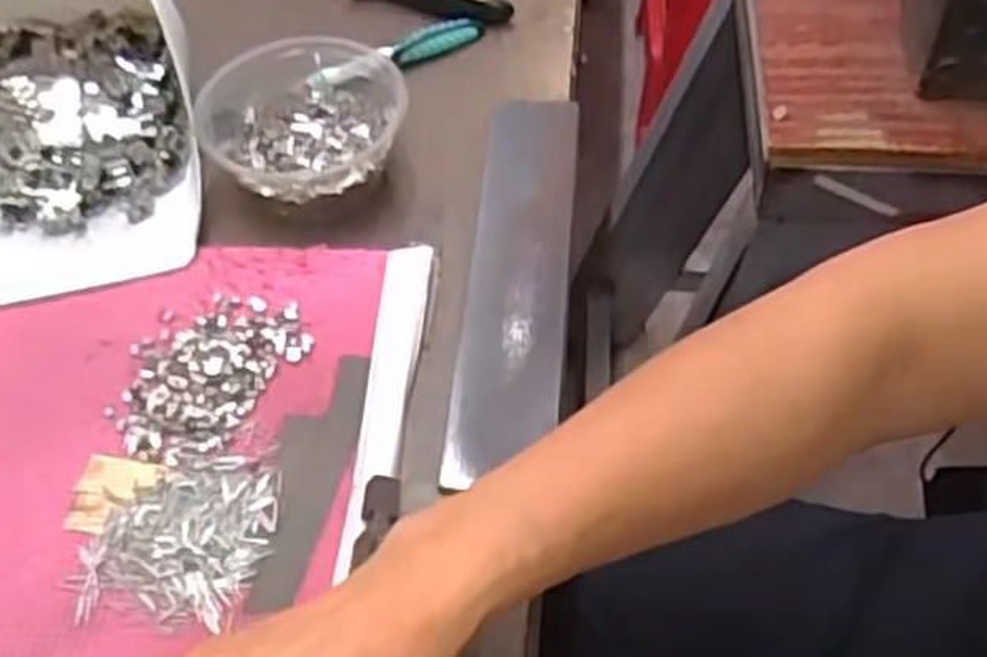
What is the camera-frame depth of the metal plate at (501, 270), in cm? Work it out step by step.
Opposite edges: (546, 100), (497, 467)
Real span parallel to the image plane ≈ 18.6 cm
Apparent span = √((546 − 497)² + (467 − 100)²) = 370 px
Focal length ≈ 1040 px
Distance from the camera = focal length × real span / apparent span = 1040 × 18.6 / 370 = 52.3 cm
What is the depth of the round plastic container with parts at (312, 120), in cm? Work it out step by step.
Opposite edges: (193, 114), (406, 114)
Real span parallel to the image plane ≈ 11.5 cm
Apparent span = 406 − 193 = 213 px
Distance from the camera = focal length × real span / apparent span = 1040 × 11.5 / 213 = 56.2 cm
